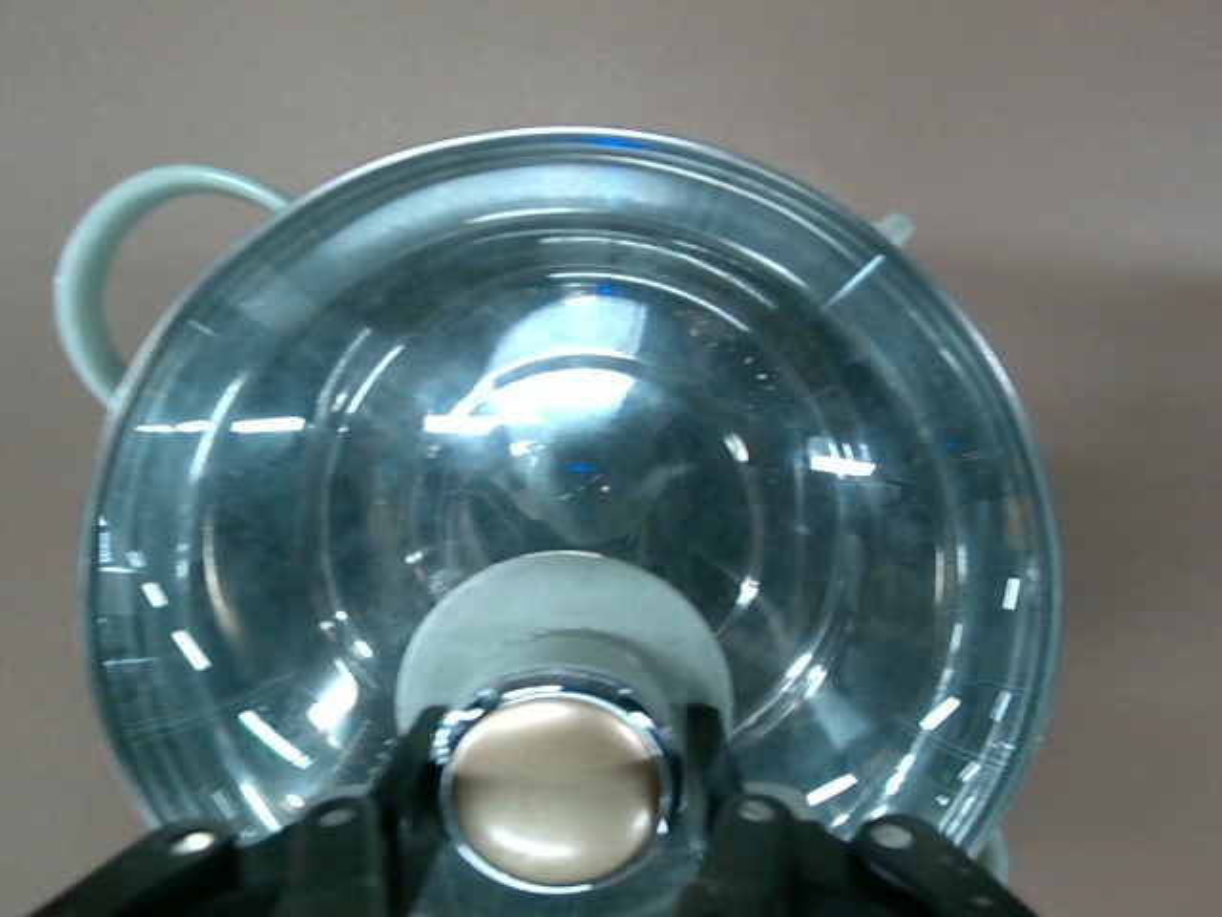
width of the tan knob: 1.5 inches
